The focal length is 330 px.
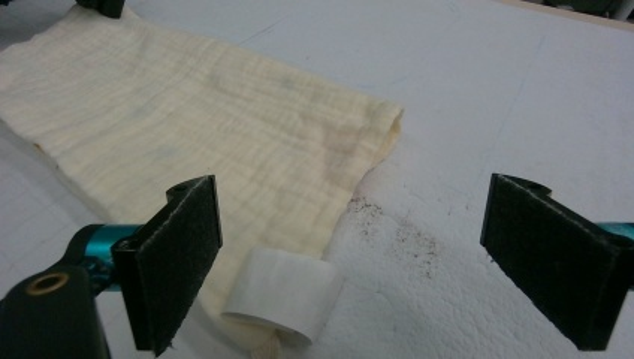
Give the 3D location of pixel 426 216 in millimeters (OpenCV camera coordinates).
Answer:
(53, 18, 158)

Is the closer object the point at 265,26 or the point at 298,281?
the point at 298,281

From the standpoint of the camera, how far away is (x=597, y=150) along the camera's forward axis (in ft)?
0.604

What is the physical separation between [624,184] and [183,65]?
0.274 m

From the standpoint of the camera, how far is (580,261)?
6.5 centimetres

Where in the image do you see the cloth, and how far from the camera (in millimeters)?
(226, 126), 195 millimeters

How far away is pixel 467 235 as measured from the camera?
0.494ft

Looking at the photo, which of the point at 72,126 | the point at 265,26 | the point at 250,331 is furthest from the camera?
the point at 265,26

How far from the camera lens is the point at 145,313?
0.063 meters

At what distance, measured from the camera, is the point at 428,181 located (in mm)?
171

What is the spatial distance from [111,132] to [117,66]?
7.3cm

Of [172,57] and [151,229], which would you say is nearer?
[151,229]

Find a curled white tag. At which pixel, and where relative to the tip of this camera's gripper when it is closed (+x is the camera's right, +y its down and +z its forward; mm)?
[280, 304], offset (-22, 38, 4)

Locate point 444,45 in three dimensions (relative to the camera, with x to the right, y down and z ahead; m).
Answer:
(0.103, -0.108, 0.261)

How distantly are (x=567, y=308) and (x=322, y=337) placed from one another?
8.2 cm

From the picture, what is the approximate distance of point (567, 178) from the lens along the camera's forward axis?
171 mm

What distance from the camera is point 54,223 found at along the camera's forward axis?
15.8 cm

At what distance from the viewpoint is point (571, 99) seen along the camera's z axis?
21.4 centimetres

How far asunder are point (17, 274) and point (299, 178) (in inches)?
5.10
